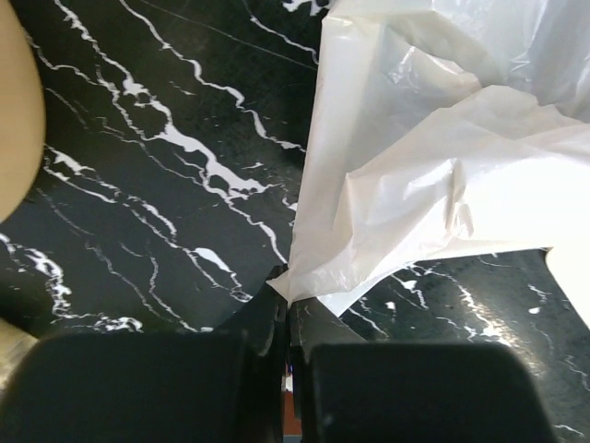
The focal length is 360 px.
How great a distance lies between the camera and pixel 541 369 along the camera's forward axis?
35 mm

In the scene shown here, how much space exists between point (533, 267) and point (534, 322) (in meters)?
0.048

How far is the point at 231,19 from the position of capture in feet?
0.528

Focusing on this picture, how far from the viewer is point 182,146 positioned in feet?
0.642

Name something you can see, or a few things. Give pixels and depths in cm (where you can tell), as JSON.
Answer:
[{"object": "trash bag", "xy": [433, 157]}, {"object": "black marbled table", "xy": [157, 185], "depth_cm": 21.0}]

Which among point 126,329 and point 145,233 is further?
point 126,329

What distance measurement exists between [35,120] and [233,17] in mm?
113

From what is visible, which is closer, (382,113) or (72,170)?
(382,113)

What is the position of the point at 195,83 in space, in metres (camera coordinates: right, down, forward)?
(-0.050, -0.070, 0.178)

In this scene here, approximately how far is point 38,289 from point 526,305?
344mm

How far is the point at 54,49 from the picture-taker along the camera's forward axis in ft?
0.577

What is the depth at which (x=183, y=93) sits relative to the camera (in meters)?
0.181

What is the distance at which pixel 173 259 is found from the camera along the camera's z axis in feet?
0.784

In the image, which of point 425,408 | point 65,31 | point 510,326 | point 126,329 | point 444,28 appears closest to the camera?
point 425,408

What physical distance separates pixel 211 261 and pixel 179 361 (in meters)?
0.200

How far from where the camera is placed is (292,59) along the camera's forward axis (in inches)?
6.57

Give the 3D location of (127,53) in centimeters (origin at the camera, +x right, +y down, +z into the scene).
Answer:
(-8.2, -8.3, 17.3)

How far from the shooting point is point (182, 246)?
232 millimetres
